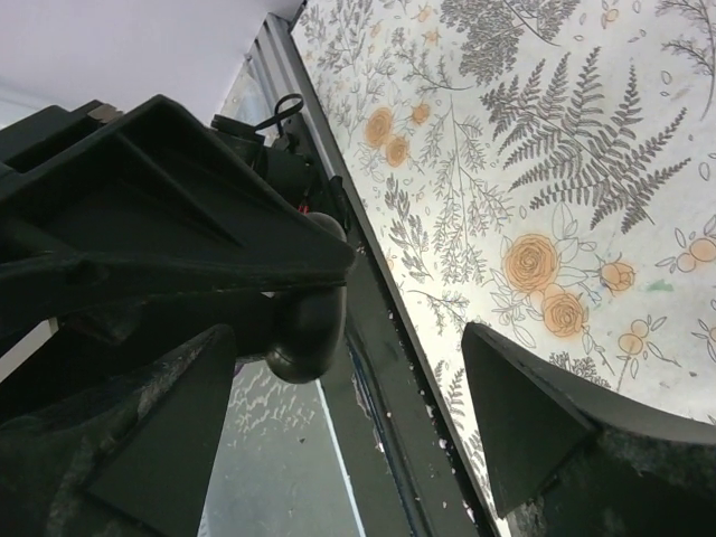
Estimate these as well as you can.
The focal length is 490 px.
Quick one: depth of the spot at (28, 376)?
Answer: 147 mm
Distance from the spot at (226, 107) to the spot at (580, 82)?
Answer: 600 mm
Please identify which of the spot at (678, 63) and the spot at (132, 490) is nearest the camera.
Answer: The spot at (132, 490)
Which is nearer to us in this shot, the spot at (399, 151) or the spot at (580, 82)?
Answer: The spot at (580, 82)
Depth check: is the spot at (509, 177) in front of the spot at (226, 107) from the camera's point of view?
Answer: Yes
Distance between the spot at (509, 177) and the spot at (678, 63) please
Answer: 114 mm
